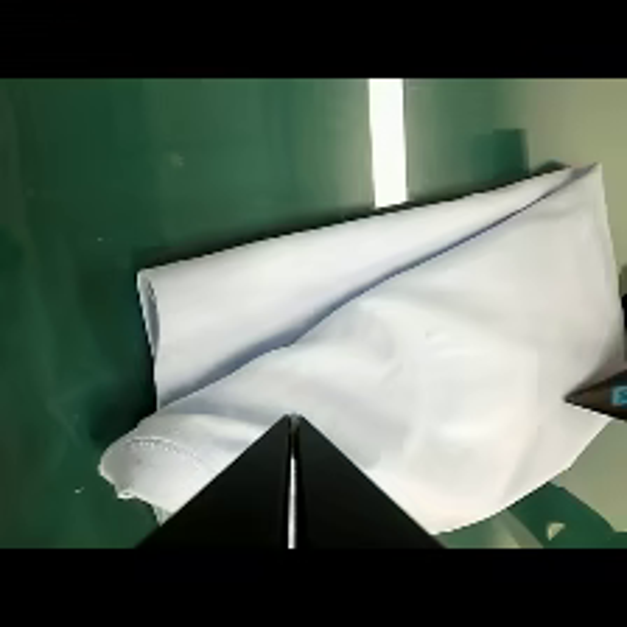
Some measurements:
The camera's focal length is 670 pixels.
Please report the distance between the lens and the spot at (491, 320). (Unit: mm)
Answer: About 387 millimeters
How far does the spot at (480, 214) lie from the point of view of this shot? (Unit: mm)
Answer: About 374 millimeters
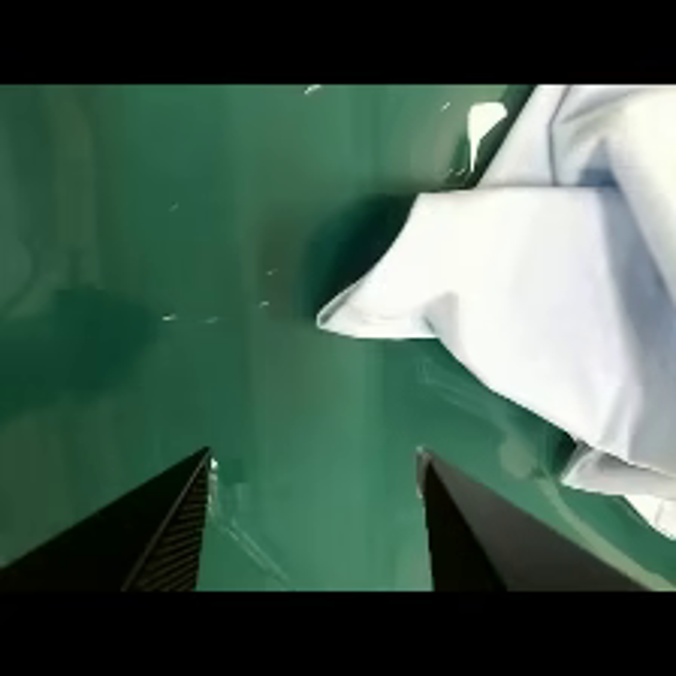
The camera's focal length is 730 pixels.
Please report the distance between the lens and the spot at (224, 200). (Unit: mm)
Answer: About 219 millimeters
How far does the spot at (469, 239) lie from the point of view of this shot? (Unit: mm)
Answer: About 250 millimeters
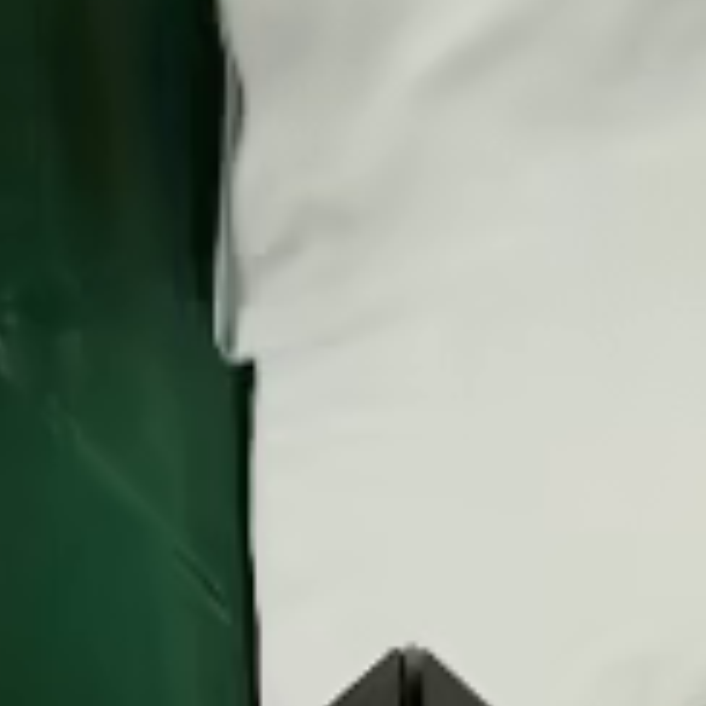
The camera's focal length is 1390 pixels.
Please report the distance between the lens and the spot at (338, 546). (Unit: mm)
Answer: About 274 millimeters
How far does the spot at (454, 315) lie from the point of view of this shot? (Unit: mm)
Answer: About 262 millimeters
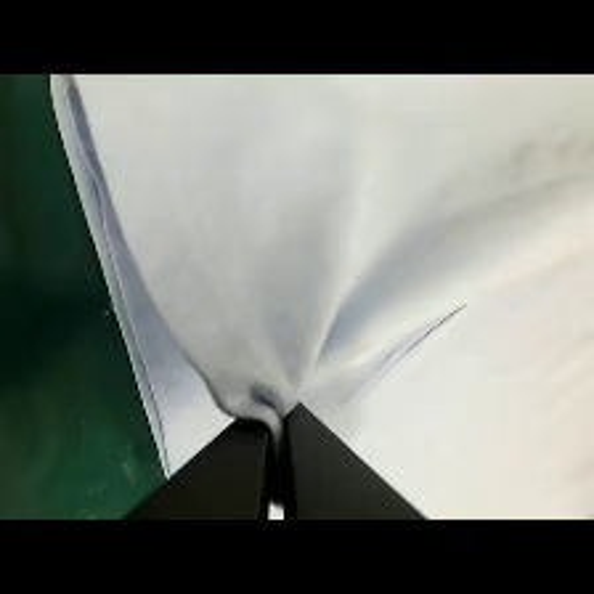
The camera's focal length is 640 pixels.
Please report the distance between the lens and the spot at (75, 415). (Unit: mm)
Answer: About 195 millimeters
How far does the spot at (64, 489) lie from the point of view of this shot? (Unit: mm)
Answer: About 198 millimeters
